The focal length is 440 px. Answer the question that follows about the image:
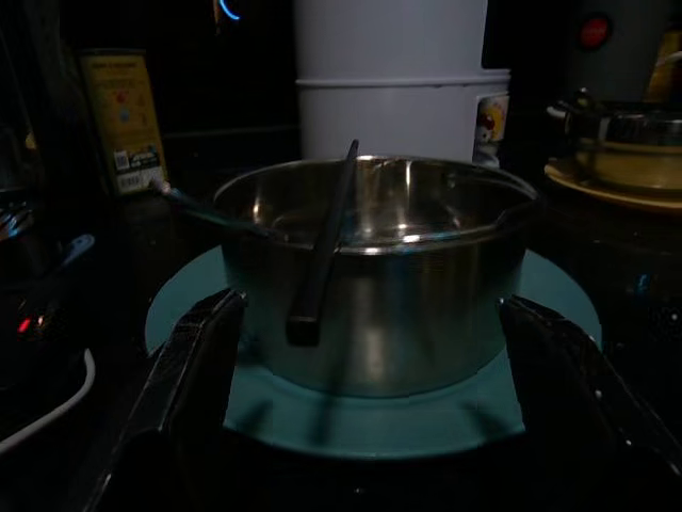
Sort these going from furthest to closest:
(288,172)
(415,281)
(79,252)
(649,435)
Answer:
(79,252) > (288,172) > (415,281) > (649,435)

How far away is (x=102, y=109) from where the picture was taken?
438 millimetres

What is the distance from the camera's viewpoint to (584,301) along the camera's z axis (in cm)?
21.1

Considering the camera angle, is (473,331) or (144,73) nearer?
(473,331)

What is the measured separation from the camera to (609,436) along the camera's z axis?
2.59 inches

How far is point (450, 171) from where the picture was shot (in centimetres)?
24.5

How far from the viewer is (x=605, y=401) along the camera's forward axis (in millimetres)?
69

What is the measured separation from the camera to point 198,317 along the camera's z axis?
0.089 metres

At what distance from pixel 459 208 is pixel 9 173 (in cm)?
33.4

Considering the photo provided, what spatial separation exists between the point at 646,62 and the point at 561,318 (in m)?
0.686

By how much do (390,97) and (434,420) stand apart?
321 millimetres

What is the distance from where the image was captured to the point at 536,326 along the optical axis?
0.301 ft

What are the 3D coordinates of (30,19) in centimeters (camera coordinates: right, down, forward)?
(-24.7, -17.9, 33.5)

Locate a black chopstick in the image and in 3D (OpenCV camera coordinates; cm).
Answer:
[322, 241], at (-0.8, -0.3, 12.9)

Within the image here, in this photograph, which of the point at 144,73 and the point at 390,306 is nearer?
the point at 390,306

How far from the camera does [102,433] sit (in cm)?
6.2

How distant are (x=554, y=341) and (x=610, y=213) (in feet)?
1.219

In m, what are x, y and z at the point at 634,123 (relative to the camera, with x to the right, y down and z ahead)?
(0.244, -0.109, 0.368)
